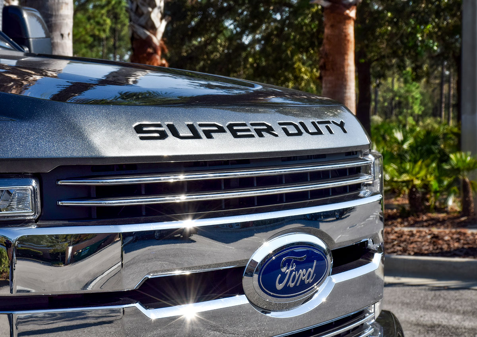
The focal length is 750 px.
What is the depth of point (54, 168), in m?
2.087
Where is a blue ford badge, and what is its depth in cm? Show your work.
Pixel: (286, 272)
Edges: (248, 298), (326, 245)
Apparent span = sqrt((326 - 248)^2 + (298 - 245)^2) = 94 px
Real span ≈ 29.4 cm
Depth = focal length * real span / apparent span = 750 * 29.4 / 94 = 234.6 cm
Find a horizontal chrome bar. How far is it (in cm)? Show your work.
Pixel: (183, 223)
Edges: (0, 234), (381, 197)
Apparent span = sqrt((381 - 0)^2 + (234 - 197)^2) = 383 px
Real span ≈ 109.5 cm
Depth = focal length * real span / apparent span = 750 * 109.5 / 383 = 214.4 cm
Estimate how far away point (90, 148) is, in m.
2.108
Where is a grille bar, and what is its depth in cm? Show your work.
Pixel: (214, 174)
Edges: (59, 184), (369, 162)
Apparent span = sqrt((369 - 59)^2 + (184 - 162)^2) = 311 px
Real span ≈ 93.1 cm
Depth = focal length * real span / apparent span = 750 * 93.1 / 311 = 224.5 cm
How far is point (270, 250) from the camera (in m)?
2.274
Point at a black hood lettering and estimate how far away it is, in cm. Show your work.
Pixel: (238, 130)
Edges: (136, 131), (345, 128)
Apparent span = sqrt((345 - 136)^2 + (131 - 128)^2) = 209 px
Real span ≈ 65.4 cm
Depth = focal length * real span / apparent span = 750 * 65.4 / 209 = 234.7 cm
